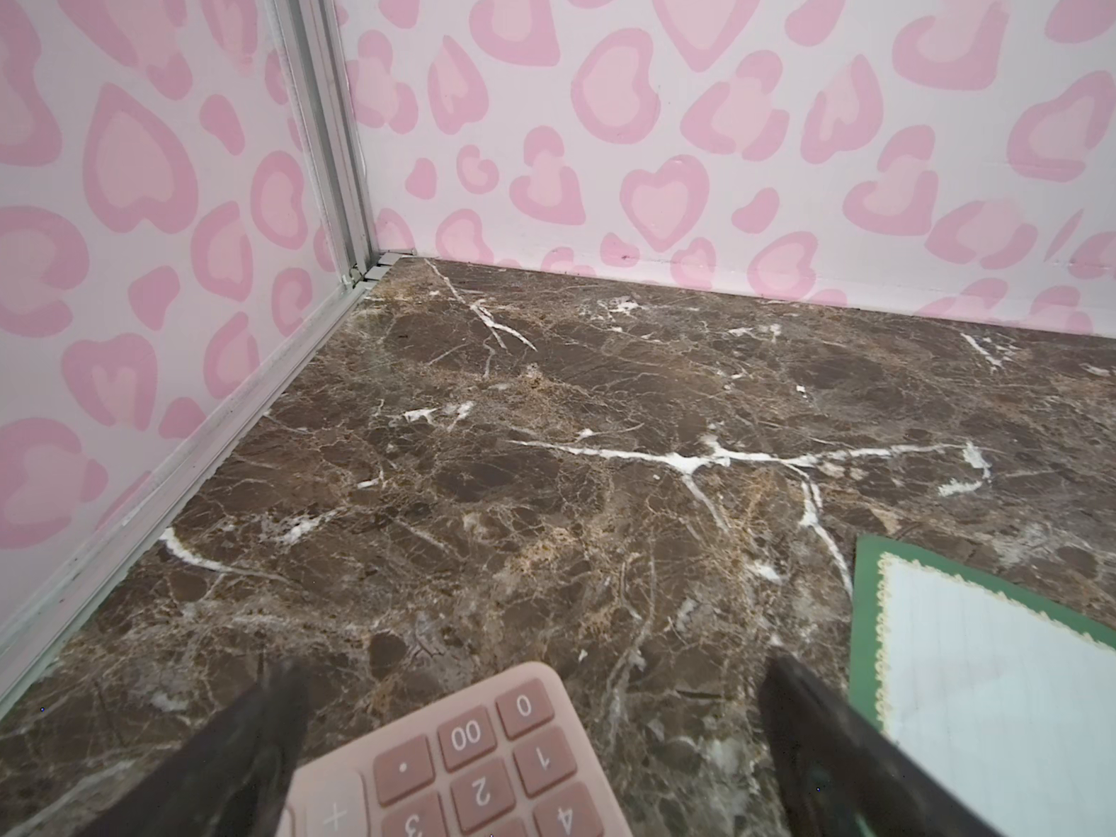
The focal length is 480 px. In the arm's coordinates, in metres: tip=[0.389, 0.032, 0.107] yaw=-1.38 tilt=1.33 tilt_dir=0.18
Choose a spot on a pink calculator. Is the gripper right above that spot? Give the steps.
Pink calculator: pixel (482, 753)
Going straight down, the gripper lands at: (522, 801)
Gap right in the picture ≈ -0.013 m
Gap up in the picture ≈ 0.013 m
Picture right, in the arm's axes = (cos(yaw), sin(yaw)) = (cos(-1.38), sin(-1.38)) = (0.190, -0.982)
Picture up, in the arm's axes = (-sin(yaw), cos(yaw)) = (0.982, 0.190)
Move = gap right · picture right + gap up · picture up = -0.013 · (0.190, -0.982) + 0.013 · (0.982, 0.190) = (0.010, 0.015) m
Goal = tip + move = (0.389, 0.032) + (0.010, 0.015) = (0.399, 0.047) m
Length of the move = √(0.010² + 0.015²) = 0.018 m
Lined up (within 0.02 m)? 0.018 < 0.02, so yes
